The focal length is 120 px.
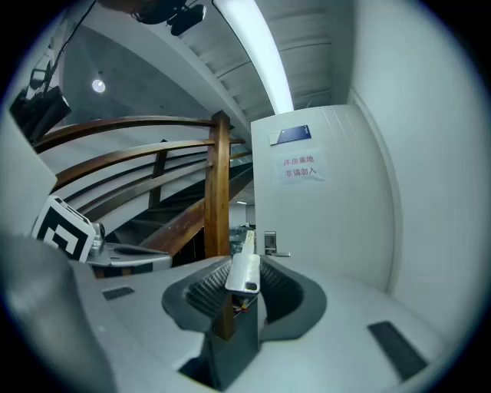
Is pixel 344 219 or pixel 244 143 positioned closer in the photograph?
pixel 344 219

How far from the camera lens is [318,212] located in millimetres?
586

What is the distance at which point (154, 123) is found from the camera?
1.639ft

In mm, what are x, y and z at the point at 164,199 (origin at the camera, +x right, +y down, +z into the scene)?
(-1295, 51, 1612)

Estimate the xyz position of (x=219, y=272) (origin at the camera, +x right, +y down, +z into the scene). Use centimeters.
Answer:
(-2.2, 6.2, 8.3)

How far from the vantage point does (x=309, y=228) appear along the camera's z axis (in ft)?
1.95

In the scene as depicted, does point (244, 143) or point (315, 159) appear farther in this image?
point (244, 143)

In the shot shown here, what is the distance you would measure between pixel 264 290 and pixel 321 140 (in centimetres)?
83.8

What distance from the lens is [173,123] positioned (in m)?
0.64

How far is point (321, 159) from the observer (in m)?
0.61

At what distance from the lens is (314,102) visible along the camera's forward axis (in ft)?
3.58

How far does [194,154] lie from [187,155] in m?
0.21

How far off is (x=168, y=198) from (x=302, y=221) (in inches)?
74.57

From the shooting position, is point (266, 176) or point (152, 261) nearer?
point (152, 261)

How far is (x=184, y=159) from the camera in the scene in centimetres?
205.9

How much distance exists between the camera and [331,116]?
0.61 metres

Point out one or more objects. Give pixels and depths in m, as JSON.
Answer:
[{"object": "key", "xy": [246, 271], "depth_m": 0.093}]

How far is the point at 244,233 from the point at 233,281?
54.78 inches
